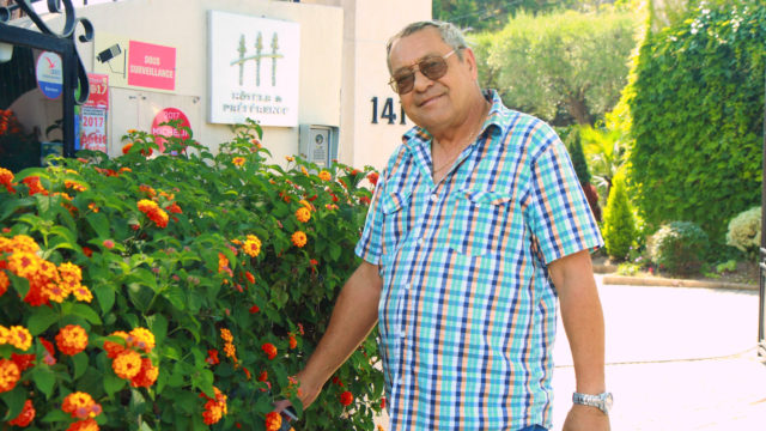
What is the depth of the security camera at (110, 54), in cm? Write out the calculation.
Opposite edges: (97, 60), (121, 47)
Actual size ≈ 10.8 cm
Apparent size = √((121 − 97)² + (60 − 47)²) = 27 px
Focal length ≈ 880 px
Distance = focal length × actual size / apparent size = 880 × 10.8 / 27 = 352.0 cm
